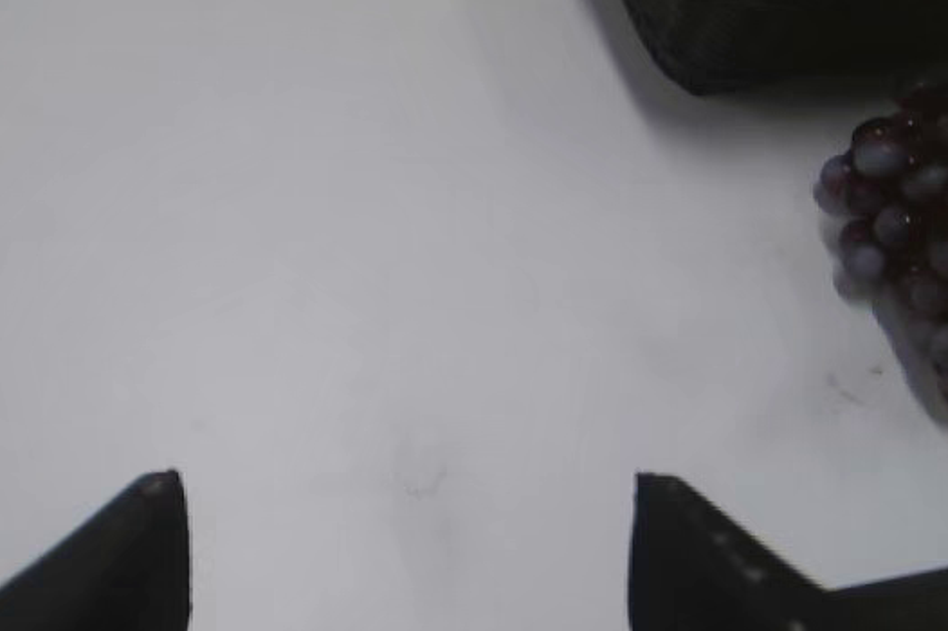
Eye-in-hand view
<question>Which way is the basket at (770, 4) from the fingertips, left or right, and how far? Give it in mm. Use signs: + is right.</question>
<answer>+148</answer>
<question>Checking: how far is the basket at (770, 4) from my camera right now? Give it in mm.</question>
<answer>359</answer>
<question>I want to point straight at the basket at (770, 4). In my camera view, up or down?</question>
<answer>up</answer>
